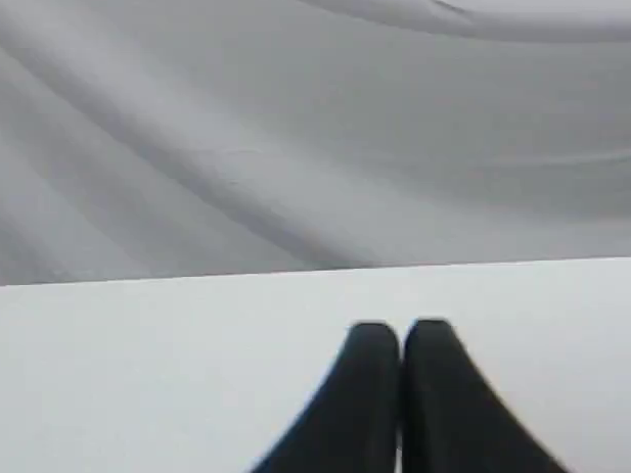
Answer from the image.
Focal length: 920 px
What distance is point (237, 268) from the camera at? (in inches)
49.6 inches.
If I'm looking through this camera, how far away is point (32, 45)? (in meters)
1.137 meters.
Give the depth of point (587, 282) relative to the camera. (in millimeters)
675 millimeters.
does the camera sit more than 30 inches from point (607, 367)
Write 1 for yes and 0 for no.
0
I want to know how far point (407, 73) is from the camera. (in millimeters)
1120 millimeters.
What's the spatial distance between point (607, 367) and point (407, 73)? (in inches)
24.7 inches.
